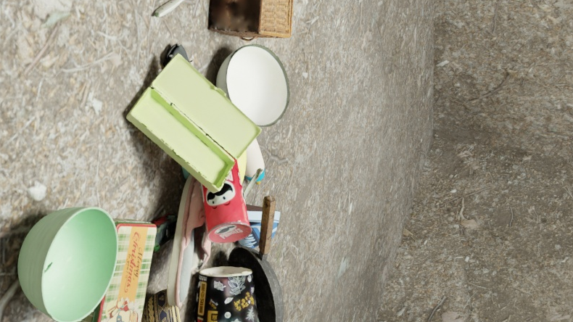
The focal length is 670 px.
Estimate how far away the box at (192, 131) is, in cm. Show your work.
Edge pixels: (150, 84), (237, 159)
Actual size parallel to the image plane ~ 17.9 cm
Size in pixels = sqrt((237 - 150)**2 + (159 - 84)**2) = 115 px
Depth = focal length * actual size / size in pixels = 670 * 17.9 / 115 = 104.3 cm
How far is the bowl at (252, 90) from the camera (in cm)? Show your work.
Edge pixels: (226, 57), (283, 114)
Actual size parallel to the image plane ~ 14.9 cm
Size in pixels = sqrt((283 - 226)**2 + (114 - 57)**2) = 81 px
Depth = focal length * actual size / size in pixels = 670 * 14.9 / 81 = 123.2 cm
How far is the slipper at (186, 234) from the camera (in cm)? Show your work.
Edge pixels: (198, 181), (179, 308)
Actual size parallel to the image plane ~ 21.6 cm
Size in pixels = sqrt((198 - 179)**2 + (308 - 181)**2) = 128 px
Depth = focal length * actual size / size in pixels = 670 * 21.6 / 128 = 113.1 cm
